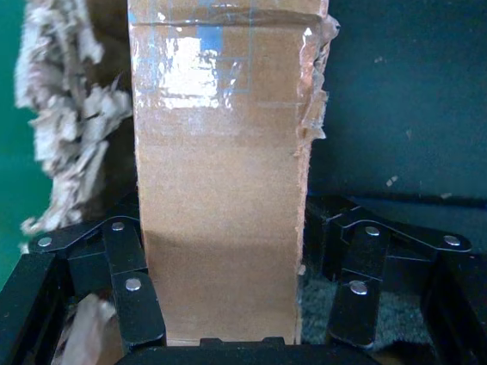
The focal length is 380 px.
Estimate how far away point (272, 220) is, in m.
0.118
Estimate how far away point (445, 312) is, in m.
0.099
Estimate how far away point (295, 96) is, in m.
0.108
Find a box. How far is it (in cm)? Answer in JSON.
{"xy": [218, 173], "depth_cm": 11.5}
